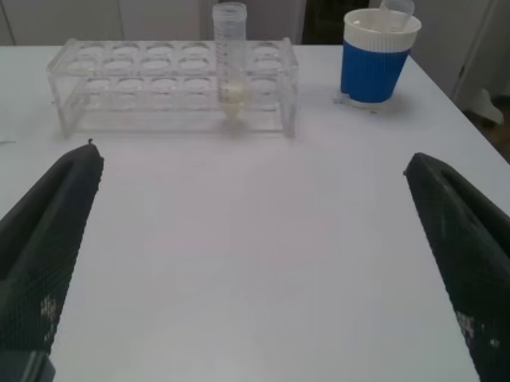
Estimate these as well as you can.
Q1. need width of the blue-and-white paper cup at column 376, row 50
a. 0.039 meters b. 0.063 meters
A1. b

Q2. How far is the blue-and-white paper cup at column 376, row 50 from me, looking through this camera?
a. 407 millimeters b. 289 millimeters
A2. a

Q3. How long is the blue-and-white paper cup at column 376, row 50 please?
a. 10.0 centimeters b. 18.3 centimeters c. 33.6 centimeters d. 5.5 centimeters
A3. a

